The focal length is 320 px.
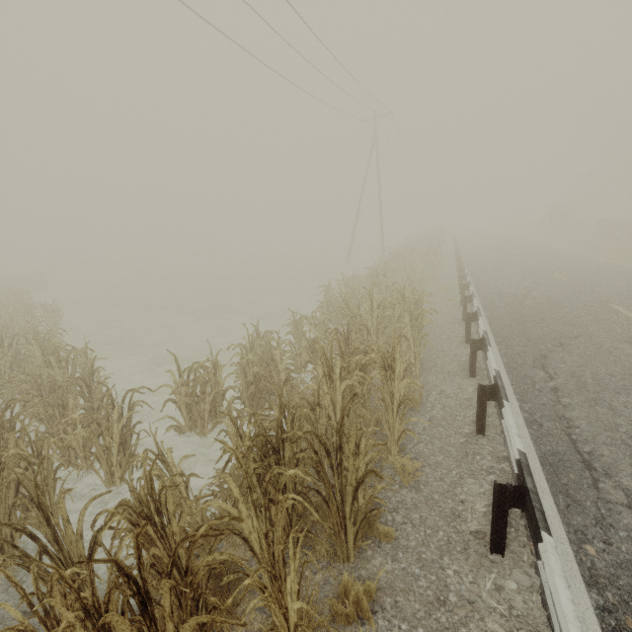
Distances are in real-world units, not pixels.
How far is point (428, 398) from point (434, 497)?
2.41 meters

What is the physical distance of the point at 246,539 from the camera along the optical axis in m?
2.69

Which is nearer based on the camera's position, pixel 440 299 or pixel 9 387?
pixel 9 387

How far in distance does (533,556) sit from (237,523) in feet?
10.5

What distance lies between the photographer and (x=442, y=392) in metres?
6.36

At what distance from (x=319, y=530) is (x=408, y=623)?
4.02ft

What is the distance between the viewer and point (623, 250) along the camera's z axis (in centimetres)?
2081

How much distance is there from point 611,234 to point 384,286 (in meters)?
21.3

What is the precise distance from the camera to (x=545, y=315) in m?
9.50

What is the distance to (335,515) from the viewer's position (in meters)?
3.16

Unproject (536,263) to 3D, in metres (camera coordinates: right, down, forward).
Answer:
(12.80, -3.06, 18.33)

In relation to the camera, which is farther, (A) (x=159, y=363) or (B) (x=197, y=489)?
(A) (x=159, y=363)

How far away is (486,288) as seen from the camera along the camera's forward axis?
45.2 feet

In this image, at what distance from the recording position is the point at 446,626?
2.72m

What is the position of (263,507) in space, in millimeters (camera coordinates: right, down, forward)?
(-437, 1581, 2615)

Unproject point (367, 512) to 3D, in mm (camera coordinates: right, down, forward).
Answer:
(526, 1988, 3205)

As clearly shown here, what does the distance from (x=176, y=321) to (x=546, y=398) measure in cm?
1696

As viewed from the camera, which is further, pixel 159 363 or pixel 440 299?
pixel 440 299

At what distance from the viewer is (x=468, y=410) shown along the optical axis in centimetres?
568

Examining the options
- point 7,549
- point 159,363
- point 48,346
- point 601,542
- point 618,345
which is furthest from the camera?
point 159,363

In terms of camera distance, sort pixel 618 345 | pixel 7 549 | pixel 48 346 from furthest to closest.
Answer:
pixel 48 346 → pixel 618 345 → pixel 7 549

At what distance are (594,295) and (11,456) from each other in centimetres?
1525
